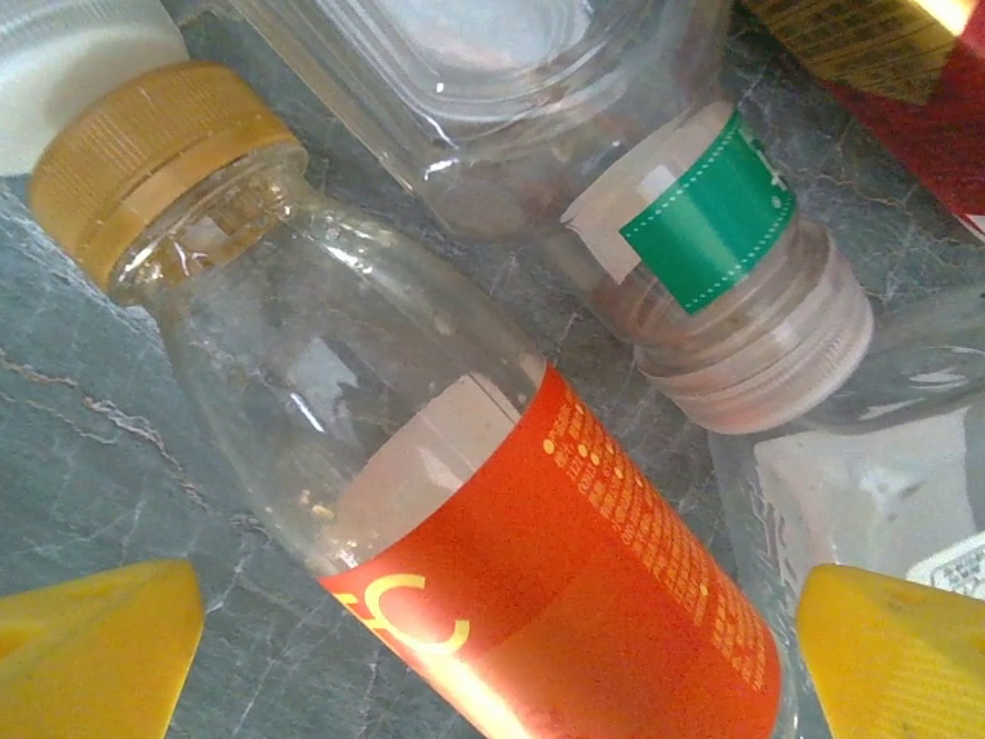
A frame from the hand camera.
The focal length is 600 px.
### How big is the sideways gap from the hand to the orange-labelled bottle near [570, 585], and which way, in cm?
right by 1.1 cm

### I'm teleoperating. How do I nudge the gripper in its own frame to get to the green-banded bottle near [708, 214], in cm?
right by 3.4 cm; up by 5.2 cm; forward by 2.9 cm

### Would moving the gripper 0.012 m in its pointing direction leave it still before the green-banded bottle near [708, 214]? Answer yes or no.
yes

